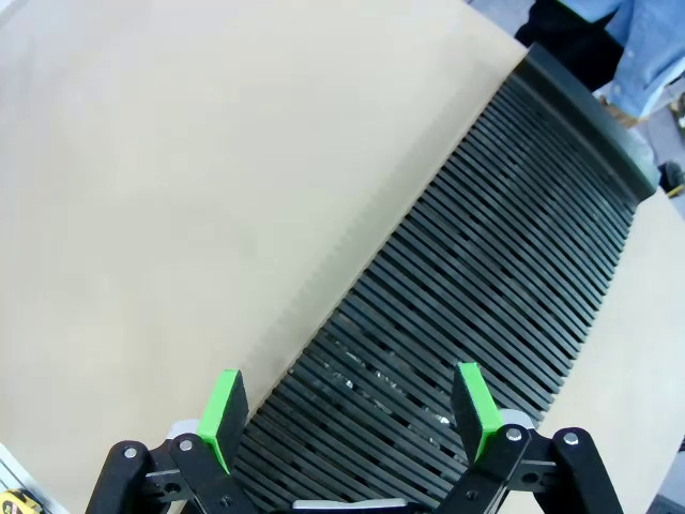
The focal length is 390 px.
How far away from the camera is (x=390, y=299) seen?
24.3 centimetres

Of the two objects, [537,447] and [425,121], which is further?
[425,121]

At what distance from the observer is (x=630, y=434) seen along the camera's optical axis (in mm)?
274

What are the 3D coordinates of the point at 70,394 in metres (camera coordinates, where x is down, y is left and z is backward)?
(0.094, 0.197, -0.218)

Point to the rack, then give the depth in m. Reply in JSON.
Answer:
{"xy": [482, 289], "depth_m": 0.253}

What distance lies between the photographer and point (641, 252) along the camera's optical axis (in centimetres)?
30.3

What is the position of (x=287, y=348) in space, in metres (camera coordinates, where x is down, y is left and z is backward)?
(0.055, 0.037, -0.248)

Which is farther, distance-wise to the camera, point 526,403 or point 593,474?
point 526,403

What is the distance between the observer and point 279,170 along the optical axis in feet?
0.876

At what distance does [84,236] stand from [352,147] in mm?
212

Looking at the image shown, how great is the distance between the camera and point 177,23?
10.80 inches

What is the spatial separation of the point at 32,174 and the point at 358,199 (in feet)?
0.883

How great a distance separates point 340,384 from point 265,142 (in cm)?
17.6

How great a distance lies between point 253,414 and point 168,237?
0.133 meters

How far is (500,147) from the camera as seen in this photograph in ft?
0.899

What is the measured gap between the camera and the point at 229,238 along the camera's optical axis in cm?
25.4

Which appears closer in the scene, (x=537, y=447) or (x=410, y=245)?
(x=537, y=447)

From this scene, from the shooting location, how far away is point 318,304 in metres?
0.256
